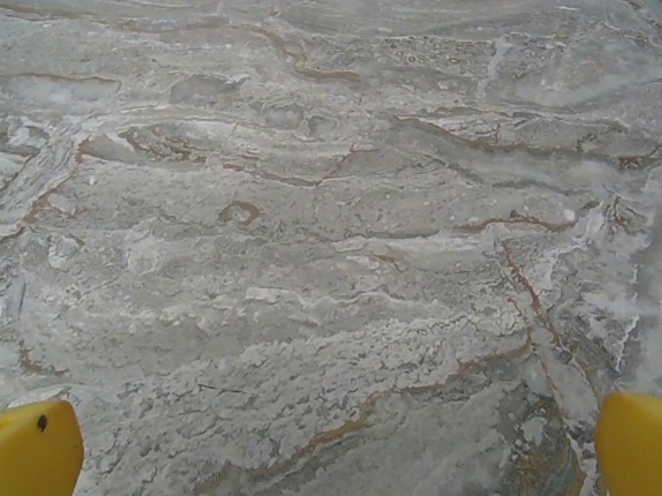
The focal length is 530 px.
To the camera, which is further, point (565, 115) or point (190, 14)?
point (190, 14)

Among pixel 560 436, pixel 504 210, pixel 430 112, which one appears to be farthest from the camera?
pixel 430 112

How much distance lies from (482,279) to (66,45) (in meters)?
0.228

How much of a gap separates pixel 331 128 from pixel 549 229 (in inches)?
3.81

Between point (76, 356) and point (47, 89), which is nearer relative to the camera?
point (76, 356)

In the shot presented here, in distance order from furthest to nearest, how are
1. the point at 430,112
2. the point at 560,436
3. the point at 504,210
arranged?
the point at 430,112, the point at 504,210, the point at 560,436

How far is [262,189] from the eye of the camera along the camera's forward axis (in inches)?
7.96

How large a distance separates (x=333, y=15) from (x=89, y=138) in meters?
0.143

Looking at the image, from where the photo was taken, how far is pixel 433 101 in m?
0.235

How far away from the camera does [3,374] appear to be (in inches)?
6.19

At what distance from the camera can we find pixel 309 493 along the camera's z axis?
14.0cm

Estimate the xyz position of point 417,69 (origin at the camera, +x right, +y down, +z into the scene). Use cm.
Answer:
(4.2, -8.6, 25.0)

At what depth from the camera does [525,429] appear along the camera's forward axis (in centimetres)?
15.0

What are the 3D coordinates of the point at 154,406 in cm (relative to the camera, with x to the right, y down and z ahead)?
(-5.0, 4.5, 15.2)

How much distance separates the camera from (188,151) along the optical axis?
0.214 meters

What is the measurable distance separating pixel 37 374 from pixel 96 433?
28 millimetres

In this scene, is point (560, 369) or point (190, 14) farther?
point (190, 14)

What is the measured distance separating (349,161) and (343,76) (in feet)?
0.186

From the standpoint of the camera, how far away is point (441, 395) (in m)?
0.156

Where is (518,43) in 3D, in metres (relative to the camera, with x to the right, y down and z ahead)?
(0.097, -0.105, 0.265)

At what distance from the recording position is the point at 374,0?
287 mm

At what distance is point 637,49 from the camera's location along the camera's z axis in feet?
0.867

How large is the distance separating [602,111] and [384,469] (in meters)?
0.187
